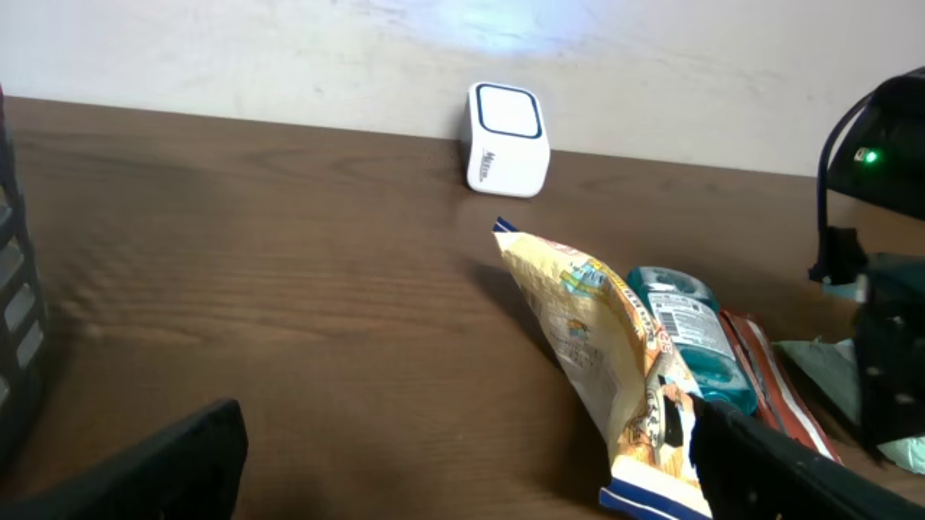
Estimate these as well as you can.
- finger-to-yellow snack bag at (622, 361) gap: 6.8 in
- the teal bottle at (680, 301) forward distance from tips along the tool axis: 9.6 in
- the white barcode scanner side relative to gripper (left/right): right
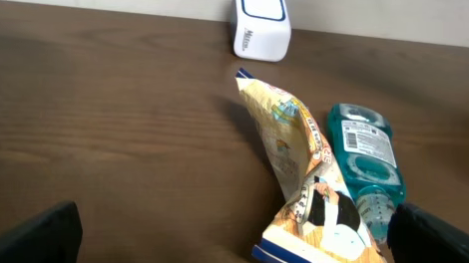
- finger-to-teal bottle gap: 11.9 in
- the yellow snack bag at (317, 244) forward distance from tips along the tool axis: 2.8 in
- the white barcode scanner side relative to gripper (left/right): right
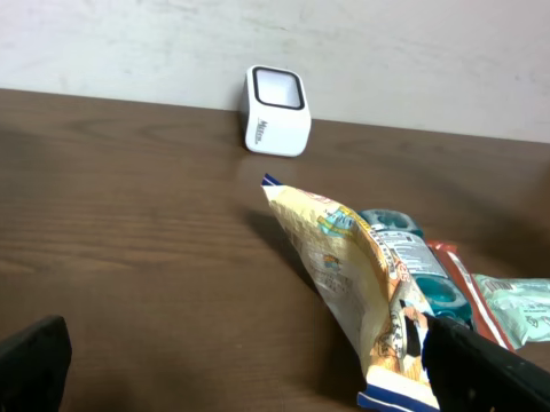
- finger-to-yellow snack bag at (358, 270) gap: 7.3 in
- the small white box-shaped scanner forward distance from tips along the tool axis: 17.0 in
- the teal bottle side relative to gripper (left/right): right
